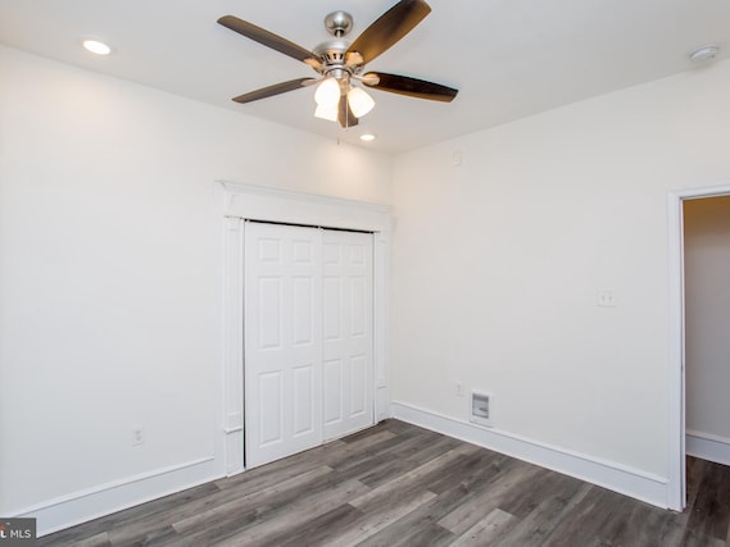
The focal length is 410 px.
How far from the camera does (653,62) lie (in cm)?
255

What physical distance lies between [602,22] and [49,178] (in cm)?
323

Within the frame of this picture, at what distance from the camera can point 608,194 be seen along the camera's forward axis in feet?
9.86

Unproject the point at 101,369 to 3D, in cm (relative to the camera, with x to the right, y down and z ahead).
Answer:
(-169, 62, 261)

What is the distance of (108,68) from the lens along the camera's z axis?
2565 mm

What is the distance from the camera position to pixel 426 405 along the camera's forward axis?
13.6 ft

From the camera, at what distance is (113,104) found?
2.67 m

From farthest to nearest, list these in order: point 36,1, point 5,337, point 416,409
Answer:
point 416,409 > point 5,337 > point 36,1

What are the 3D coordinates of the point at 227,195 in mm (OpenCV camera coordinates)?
(-1051, -598, 3118)

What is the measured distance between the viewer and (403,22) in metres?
1.60

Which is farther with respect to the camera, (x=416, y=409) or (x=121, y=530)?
(x=416, y=409)

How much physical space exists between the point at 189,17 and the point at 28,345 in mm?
2047

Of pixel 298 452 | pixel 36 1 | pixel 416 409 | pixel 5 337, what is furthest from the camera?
pixel 416 409

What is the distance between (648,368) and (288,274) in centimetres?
277

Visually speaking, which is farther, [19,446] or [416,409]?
[416,409]

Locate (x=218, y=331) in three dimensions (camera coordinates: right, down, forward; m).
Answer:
(-1.12, 0.44, 3.12)

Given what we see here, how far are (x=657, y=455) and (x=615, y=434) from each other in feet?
0.85

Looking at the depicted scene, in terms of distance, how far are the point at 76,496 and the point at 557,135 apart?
418 centimetres

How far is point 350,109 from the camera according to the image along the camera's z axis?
2272 mm

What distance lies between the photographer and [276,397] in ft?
11.3

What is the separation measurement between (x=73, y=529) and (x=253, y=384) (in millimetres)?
1372

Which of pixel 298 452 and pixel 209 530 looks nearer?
pixel 209 530

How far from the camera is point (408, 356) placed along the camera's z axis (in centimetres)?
433
